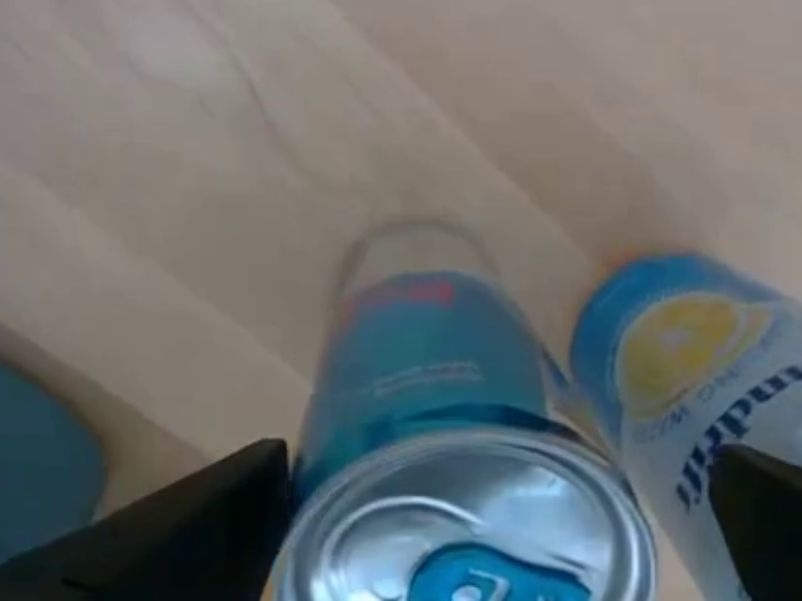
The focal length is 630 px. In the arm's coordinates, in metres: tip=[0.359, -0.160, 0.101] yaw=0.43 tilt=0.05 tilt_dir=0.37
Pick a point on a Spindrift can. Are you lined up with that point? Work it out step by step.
Spindrift can: pixel (465, 563)
Going straight down, the gripper lands at: (506, 458)
Error right in the image ≈ -0.009 m
Error up in the image ≈ 0.001 m
Image right, in the arm's axes = (cos(yaw), sin(yaw)) = (cos(0.43), sin(0.43)) = (0.909, 0.417)
Image up, in the arm's axes = (-sin(yaw), cos(yaw)) = (-0.417, 0.909)
Move = error right × image right + error up × image up = -0.009 × (0.909, 0.417) + 0.001 × (-0.417, 0.909) = (-0.009, -0.003) m
Target = tip + move = (0.359, -0.160) + (-0.009, -0.003) = (0.350, -0.163) m
Length of the move = √((-0.009)² + (-0.003)²) = 0.009 m
Lined up (within 0.02 m)? 0.009 < 0.02, so yes
